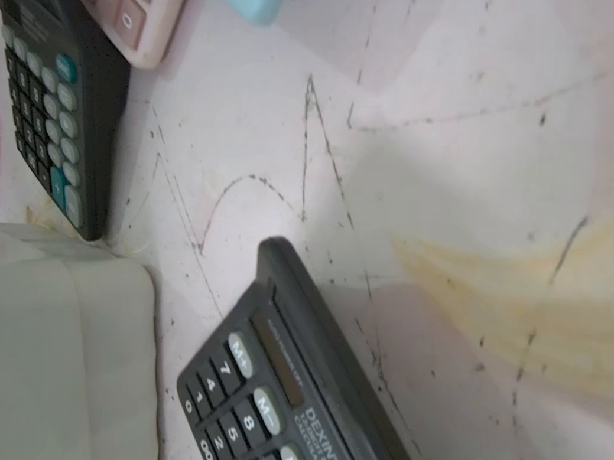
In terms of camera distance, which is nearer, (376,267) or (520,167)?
(520,167)

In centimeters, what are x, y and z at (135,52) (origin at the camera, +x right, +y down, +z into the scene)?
(-7.8, -7.6, 20.6)

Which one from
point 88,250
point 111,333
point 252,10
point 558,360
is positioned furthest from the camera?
point 88,250

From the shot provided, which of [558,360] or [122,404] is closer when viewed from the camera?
[558,360]

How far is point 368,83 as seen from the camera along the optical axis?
0.448 feet

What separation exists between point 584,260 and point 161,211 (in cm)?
20.2

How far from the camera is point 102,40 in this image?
0.713 feet

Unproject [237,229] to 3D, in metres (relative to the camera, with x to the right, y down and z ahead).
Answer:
(-0.030, 0.000, 0.188)

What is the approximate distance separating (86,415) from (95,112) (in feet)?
0.471

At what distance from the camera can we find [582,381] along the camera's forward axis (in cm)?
9.6

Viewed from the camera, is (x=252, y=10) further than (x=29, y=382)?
No

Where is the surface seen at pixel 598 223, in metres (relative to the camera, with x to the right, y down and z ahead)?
(0.075, -0.002, 0.092)

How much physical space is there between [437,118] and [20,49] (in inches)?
10.15

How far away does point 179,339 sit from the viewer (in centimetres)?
23.0

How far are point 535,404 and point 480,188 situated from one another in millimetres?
61

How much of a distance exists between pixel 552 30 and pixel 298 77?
3.47 inches

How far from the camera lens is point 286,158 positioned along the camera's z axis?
0.165 meters

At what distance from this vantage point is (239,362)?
5.18 inches

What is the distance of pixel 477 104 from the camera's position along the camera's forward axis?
0.112 m

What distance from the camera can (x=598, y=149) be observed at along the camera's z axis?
92 millimetres

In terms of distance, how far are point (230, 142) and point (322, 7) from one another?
67 millimetres

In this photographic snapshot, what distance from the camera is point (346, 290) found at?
14.8 cm

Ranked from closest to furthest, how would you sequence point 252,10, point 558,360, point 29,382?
1. point 558,360
2. point 252,10
3. point 29,382
